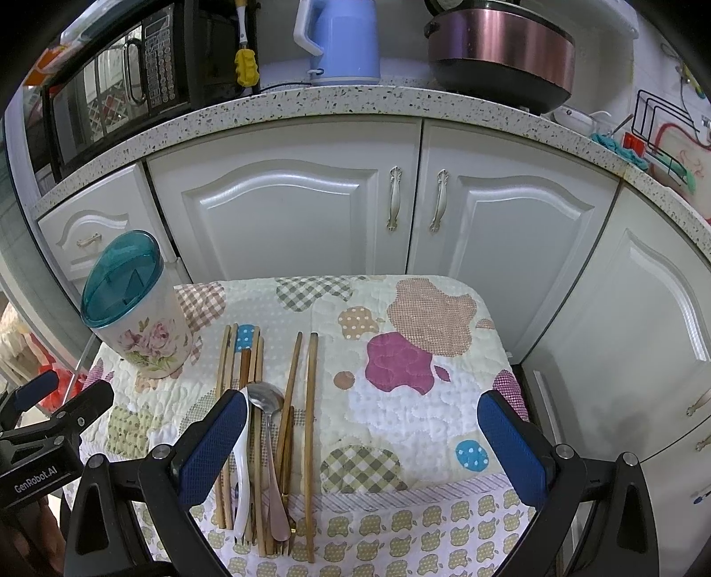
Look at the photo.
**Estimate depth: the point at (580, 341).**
509 millimetres.

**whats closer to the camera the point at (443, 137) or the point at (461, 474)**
The point at (461, 474).

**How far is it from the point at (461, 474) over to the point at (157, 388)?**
340 millimetres.

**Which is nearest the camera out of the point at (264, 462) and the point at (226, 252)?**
The point at (264, 462).

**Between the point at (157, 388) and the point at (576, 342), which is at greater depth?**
The point at (576, 342).

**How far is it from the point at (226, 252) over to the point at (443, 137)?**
410 millimetres.

